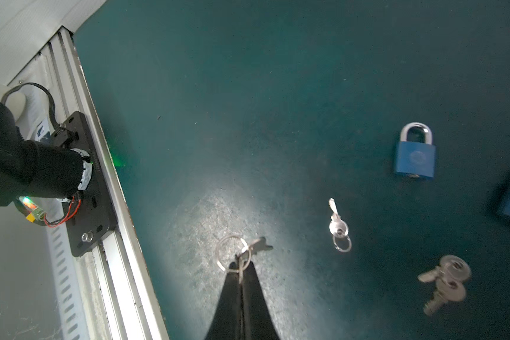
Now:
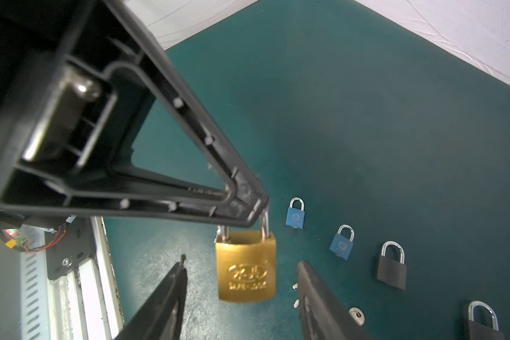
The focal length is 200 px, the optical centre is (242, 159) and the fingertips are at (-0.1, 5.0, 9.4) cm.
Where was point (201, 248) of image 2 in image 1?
[249, 216]
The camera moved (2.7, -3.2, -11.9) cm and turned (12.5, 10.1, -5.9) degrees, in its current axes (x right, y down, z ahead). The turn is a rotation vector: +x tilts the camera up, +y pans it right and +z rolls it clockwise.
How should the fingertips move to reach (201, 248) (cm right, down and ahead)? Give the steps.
Same point in image 1: (249, 216)
Lens distortion: small, but non-square pixels can throw off triangulation
Depth ≈ 29.9 cm
Right of the camera ≈ -6.1 cm
Down from the camera ≈ 12.5 cm
From the fingertips = (right, down, depth) − fingertips = (-6.1, 12.5, 29.9) − (-0.1, 5.0, 9.4) = (-6.0, 7.5, 20.5) cm
Between the fingers? no
